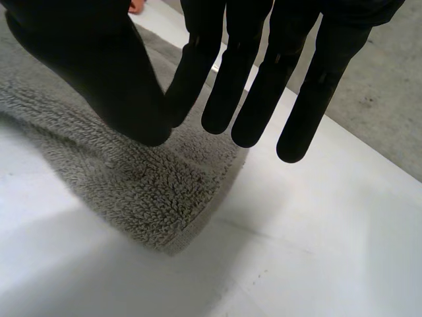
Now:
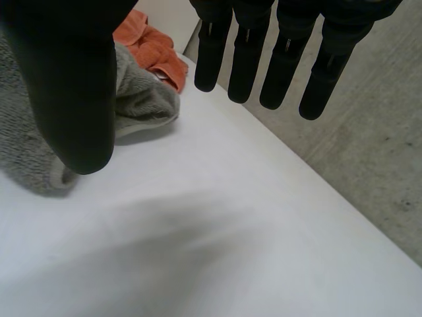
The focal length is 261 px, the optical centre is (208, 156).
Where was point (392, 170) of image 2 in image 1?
[356, 71]
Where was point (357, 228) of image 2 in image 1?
[325, 126]
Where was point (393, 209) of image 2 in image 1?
[358, 108]
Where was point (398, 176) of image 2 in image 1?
[361, 75]
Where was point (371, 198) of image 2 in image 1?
[338, 102]
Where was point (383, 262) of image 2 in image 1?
[348, 149]
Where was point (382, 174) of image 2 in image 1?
[346, 76]
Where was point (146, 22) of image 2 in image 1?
out of view
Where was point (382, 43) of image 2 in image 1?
out of view
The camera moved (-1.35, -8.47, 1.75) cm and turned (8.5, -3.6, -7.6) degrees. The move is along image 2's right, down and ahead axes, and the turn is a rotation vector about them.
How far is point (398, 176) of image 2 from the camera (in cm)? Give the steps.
Match in image 1: (361, 75)
Lens distortion: small
With the camera's turn undone = (361, 75) rotated by (-8.5, 3.6, 7.6) degrees = (386, 135)
Disparity in y = 135 - 176 = -41 px
Pixels from centre = 135 - 156 = -21 px
Depth = (focal length * move down - pixels from centre * move ahead) / disparity = (261 * (-8.47) - (-21) * 1.75) / (-41) = (-2210.67 - (-36.75)) / (-41) = -2173.92 / (-41) = 53.0 cm
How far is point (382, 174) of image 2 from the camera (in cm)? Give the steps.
Match in image 1: (346, 76)
Lens distortion: small
With the camera's turn undone = (346, 76) rotated by (-8.5, 3.6, 7.6) degrees = (370, 134)
Disparity in y = 134 - 174 = -40 px
Pixels from centre = 134 - 156 = -22 px
Depth = (focal length * move down - pixels from centre * move ahead) / disparity = (261 * (-8.47) - (-22) * 1.75) / (-40) = (-2210.67 - (-38.5)) / (-40) = -2172.17 / (-40) = 54.3 cm
